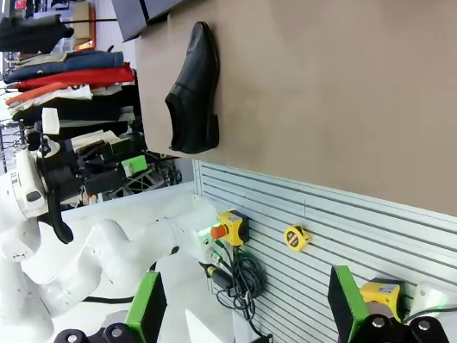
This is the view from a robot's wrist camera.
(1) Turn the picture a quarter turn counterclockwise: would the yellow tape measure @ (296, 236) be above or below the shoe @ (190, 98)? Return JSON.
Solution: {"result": "above"}
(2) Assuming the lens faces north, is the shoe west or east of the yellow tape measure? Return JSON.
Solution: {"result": "west"}
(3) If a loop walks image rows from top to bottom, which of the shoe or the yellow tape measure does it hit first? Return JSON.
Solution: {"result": "the shoe"}
